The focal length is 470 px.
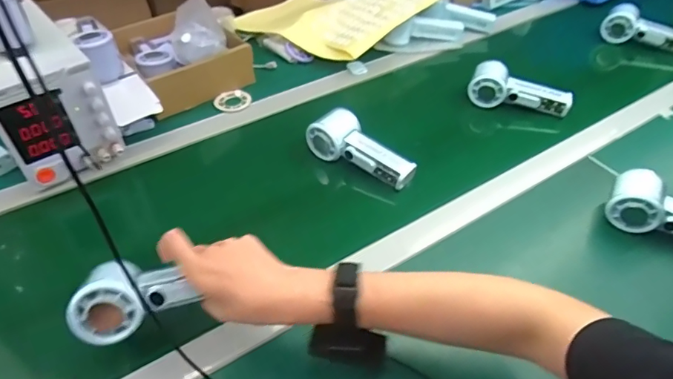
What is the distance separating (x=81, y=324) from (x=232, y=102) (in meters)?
0.465

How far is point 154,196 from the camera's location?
0.856 meters

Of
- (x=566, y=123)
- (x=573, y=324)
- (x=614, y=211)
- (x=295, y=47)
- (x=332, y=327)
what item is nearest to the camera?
(x=573, y=324)

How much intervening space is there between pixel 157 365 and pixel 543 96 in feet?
2.200

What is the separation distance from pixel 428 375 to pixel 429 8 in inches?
28.79

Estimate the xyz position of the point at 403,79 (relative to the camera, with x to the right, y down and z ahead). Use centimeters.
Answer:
(13.8, -22.6, 97.1)

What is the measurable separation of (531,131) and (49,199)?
74.8cm

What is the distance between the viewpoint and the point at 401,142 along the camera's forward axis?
1037 millimetres

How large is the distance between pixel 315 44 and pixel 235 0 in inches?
72.79

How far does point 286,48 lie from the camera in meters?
0.881

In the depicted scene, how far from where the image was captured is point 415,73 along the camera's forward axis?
0.958m

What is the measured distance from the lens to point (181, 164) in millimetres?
871

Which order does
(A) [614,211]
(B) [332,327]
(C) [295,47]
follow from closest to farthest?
(B) [332,327], (A) [614,211], (C) [295,47]

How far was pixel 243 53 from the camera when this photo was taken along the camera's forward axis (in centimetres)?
79.5

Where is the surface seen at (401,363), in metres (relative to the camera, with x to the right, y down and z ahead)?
(0.060, 0.160, 0.430)

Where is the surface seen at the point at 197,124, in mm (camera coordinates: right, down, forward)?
(-218, -101, 742)

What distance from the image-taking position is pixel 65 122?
0.598 m

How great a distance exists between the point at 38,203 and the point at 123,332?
1.091 ft

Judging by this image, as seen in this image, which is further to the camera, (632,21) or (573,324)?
(632,21)

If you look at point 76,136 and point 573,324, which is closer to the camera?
point 573,324

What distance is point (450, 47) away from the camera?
93.6 cm

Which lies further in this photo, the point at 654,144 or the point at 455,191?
the point at 455,191

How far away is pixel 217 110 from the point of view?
2.539ft
